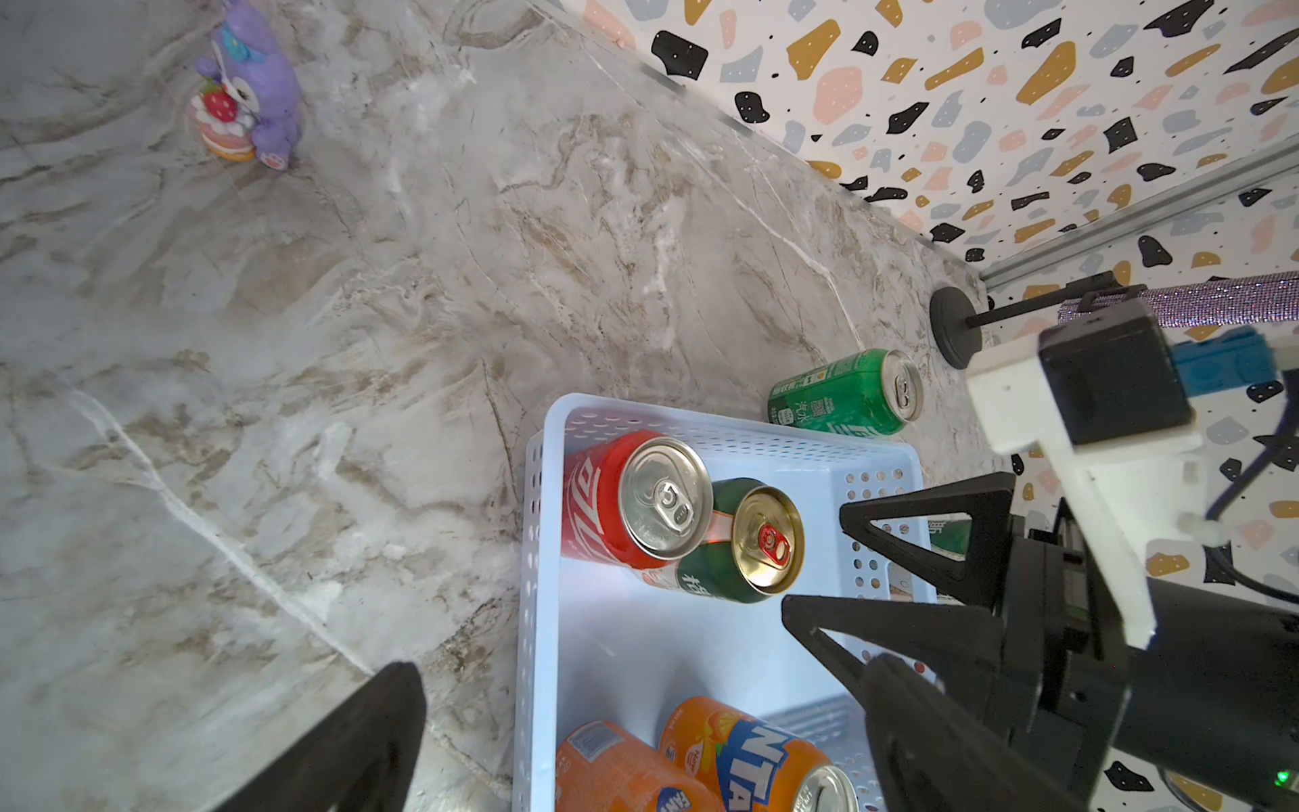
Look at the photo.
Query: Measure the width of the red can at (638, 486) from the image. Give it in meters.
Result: 0.075
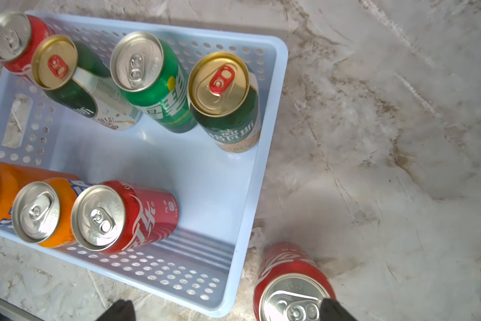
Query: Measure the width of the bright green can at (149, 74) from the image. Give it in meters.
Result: 0.061
